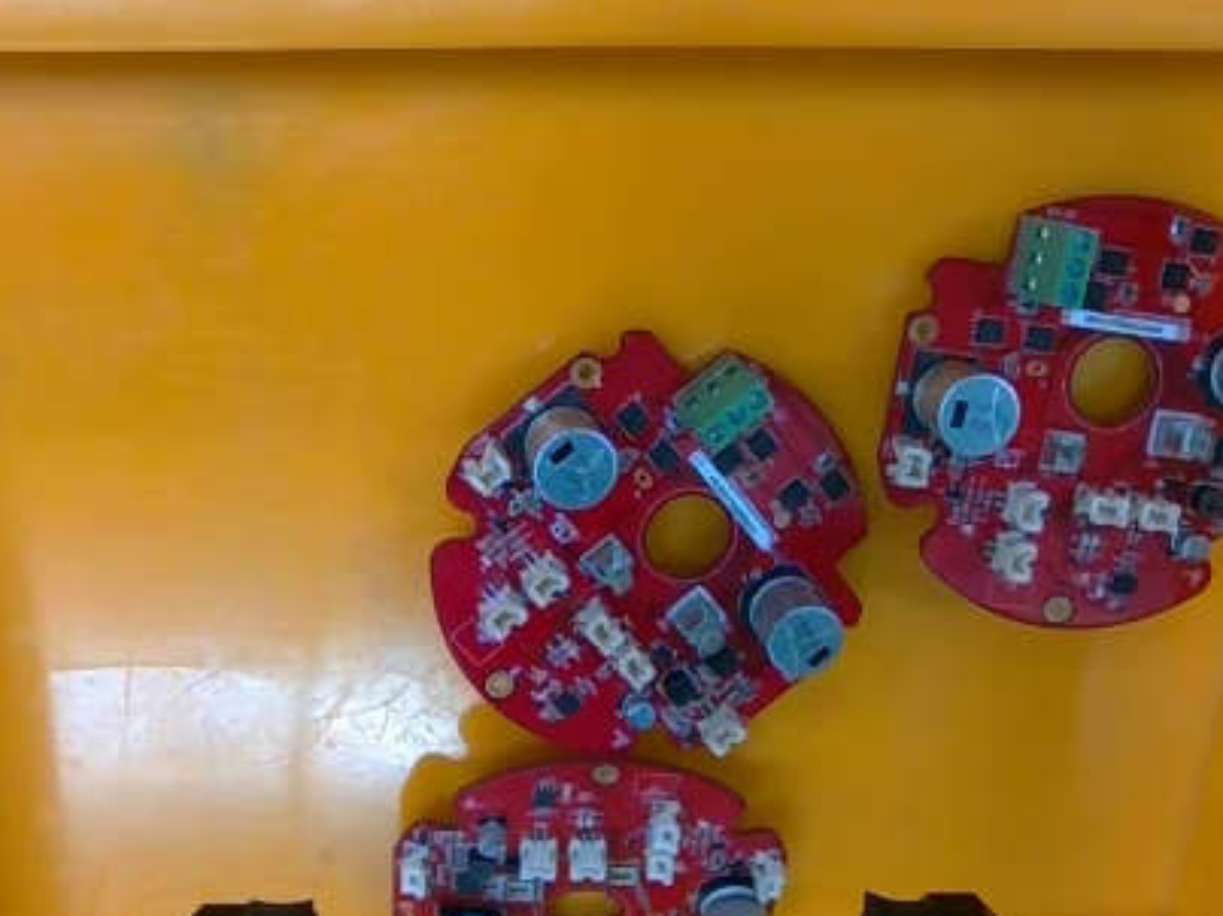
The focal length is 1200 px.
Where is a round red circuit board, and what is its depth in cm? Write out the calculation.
Location: (499, 844)
Edges: (396, 881), (784, 881)
Span in the image = 784 - 396 = 388 px
True span ≈ 9.0 cm
Depth = focal length × true span / span in the image = 1200 × 9.0 / 388 = 27.8 cm
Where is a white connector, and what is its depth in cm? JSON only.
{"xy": [1024, 508], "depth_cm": 23.8}
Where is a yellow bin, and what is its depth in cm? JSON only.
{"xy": [256, 83], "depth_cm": 21.5}
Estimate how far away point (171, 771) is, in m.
0.27
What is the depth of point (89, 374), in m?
0.23
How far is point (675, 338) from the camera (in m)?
0.24
